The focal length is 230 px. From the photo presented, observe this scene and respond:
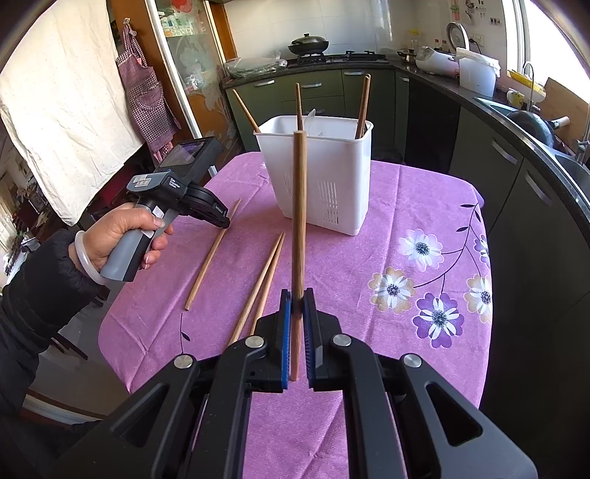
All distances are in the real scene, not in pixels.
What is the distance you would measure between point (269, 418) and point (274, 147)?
1.050 feet

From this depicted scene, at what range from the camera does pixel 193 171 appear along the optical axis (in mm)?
246

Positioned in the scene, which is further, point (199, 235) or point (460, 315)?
point (199, 235)

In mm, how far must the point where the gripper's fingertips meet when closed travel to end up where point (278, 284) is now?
176

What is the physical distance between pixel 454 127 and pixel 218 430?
111.2 cm

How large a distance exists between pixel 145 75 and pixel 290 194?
125.5cm

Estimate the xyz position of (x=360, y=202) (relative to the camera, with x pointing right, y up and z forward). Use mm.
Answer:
(86, 53, 279)

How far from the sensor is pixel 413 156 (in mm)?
1300

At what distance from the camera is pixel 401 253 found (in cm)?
29.6

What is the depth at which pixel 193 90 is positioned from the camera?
1.075m

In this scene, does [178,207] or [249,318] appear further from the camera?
[249,318]

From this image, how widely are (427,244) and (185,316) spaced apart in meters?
0.371

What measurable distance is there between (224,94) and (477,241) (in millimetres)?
1832

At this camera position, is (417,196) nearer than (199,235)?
Yes

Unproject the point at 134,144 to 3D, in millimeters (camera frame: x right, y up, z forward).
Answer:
(-930, 583, 1004)

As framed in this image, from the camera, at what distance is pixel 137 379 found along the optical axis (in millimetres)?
233

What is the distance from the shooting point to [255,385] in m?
0.067

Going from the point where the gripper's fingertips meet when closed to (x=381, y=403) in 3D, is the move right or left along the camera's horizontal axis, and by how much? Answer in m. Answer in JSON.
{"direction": "right", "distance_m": 0.024}

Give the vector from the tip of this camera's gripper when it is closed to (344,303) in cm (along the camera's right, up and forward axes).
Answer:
(6.2, -3.8, 13.9)

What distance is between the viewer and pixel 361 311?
0.845 feet

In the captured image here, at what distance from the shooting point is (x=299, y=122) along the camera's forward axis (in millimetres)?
223

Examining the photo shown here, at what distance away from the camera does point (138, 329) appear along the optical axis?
0.947ft

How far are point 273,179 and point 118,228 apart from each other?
218 mm

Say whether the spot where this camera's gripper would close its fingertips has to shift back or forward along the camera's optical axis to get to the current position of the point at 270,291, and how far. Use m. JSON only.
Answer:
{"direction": "forward", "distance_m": 0.170}

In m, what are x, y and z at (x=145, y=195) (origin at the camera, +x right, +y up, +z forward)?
(-0.174, 0.056, 0.223)

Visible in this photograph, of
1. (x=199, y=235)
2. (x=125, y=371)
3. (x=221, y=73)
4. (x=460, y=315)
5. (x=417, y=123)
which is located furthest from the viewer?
(x=221, y=73)

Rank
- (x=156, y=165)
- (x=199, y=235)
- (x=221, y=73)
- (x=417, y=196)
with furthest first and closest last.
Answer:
(x=221, y=73)
(x=156, y=165)
(x=199, y=235)
(x=417, y=196)
